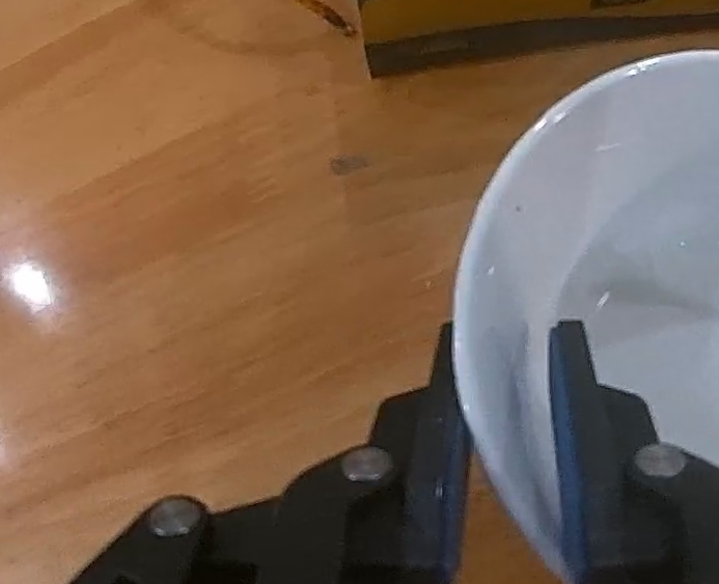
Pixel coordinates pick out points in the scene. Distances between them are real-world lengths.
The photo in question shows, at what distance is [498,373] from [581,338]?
0.67 inches

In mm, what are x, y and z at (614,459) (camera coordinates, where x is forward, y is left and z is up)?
(81, -34, -24)

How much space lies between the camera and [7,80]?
0.753 ft

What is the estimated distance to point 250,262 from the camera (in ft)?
0.599

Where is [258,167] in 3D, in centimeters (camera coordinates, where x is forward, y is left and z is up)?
(19.3, 3.2, 3.7)

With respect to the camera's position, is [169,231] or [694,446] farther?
[169,231]

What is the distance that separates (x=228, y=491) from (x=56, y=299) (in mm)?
83

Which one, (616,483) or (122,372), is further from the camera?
(122,372)

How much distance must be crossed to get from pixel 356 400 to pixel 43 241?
12.0 centimetres

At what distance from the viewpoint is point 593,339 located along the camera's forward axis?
0.467 ft

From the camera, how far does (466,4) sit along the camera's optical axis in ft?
0.524

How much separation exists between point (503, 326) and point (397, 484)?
41 millimetres

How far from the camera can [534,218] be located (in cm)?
11.7

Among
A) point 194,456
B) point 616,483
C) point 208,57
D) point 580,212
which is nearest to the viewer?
point 616,483

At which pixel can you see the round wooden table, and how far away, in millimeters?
(100,262), 191 millimeters

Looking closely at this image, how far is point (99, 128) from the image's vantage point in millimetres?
210

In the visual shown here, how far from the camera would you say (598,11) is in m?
0.164

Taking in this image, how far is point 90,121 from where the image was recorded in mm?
212
